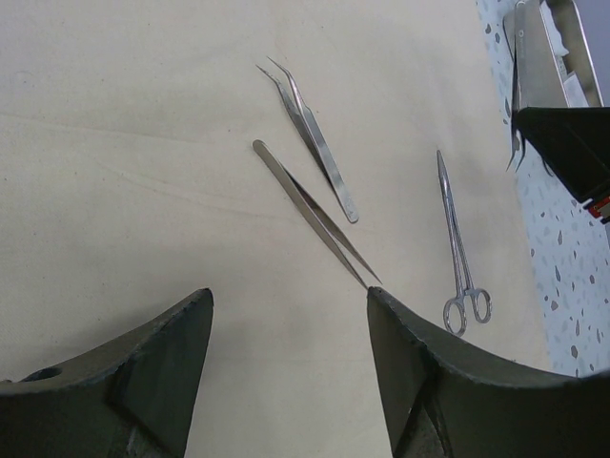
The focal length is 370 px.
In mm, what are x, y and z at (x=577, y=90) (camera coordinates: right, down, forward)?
(354, -189, 489)

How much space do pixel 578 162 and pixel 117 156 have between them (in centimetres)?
27.8

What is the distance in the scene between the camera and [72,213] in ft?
0.52

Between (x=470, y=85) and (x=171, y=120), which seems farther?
(x=470, y=85)

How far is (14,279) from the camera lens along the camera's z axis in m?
0.14

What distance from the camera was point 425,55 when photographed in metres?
0.34

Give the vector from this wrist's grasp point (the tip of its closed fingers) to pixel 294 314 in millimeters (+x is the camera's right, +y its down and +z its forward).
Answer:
(-1, 24, 69)

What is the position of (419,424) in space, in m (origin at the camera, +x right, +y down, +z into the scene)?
(0.025, 0.044, 0.085)

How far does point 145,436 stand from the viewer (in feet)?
0.27

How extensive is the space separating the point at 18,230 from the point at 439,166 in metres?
0.30

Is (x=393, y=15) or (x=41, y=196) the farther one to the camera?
(x=393, y=15)

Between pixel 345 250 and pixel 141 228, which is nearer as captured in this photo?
pixel 141 228

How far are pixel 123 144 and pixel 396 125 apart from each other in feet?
0.68

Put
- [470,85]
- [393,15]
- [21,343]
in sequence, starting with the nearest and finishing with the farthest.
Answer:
[21,343] → [393,15] → [470,85]

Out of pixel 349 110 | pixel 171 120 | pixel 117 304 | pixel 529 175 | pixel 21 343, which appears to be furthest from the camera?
pixel 529 175

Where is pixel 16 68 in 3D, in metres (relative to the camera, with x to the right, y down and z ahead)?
(-0.122, -0.068, 0.152)

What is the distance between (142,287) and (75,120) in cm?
8.0

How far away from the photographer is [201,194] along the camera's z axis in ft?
0.63

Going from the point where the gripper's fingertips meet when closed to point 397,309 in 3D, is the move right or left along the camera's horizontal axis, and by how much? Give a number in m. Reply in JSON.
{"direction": "right", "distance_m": 0.036}

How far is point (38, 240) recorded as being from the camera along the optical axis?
0.487 feet

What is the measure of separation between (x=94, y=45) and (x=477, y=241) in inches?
13.01

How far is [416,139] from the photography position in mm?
316

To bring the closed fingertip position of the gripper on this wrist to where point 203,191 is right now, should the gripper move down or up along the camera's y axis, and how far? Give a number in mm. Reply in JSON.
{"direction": "up", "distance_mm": 46}

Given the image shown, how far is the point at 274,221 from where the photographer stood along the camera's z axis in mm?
218

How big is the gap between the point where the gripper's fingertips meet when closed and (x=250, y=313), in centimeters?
6.1

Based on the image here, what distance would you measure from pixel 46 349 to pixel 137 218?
0.06 m

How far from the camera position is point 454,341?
0.300 feet
